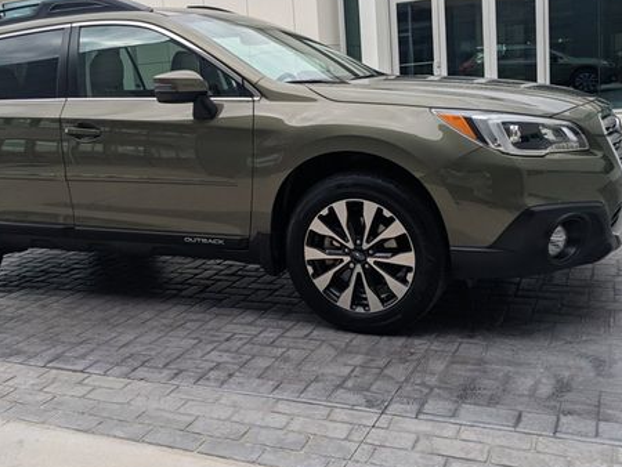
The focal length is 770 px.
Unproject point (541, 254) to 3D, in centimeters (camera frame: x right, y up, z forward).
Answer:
(112, -10, 386)

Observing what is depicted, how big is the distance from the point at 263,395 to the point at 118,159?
1833 millimetres

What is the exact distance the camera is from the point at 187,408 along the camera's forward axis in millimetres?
3471

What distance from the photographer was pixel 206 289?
17.5ft

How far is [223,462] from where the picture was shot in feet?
9.79

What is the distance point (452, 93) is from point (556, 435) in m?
1.80

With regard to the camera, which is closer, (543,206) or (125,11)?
(543,206)

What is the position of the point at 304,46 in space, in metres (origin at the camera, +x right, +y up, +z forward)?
(-0.04, 1.28, 5.24)

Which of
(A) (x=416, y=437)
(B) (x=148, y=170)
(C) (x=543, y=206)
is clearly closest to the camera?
(A) (x=416, y=437)

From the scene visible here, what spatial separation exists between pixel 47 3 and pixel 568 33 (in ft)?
38.4

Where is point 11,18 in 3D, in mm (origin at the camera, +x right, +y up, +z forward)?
(-2104, 1511, 5261)

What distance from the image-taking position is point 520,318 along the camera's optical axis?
4.34 m

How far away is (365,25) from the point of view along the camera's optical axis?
50.0 feet

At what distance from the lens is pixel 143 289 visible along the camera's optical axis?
544 centimetres

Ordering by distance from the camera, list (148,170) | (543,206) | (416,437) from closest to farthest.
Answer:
(416,437), (543,206), (148,170)

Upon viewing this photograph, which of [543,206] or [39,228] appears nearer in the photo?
[543,206]

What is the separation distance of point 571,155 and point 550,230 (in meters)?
0.38

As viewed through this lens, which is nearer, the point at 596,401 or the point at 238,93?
the point at 596,401

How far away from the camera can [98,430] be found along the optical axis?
3297mm

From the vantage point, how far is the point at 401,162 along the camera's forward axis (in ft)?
12.9

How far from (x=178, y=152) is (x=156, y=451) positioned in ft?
6.17

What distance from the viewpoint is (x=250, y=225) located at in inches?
171

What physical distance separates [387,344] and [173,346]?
1173mm
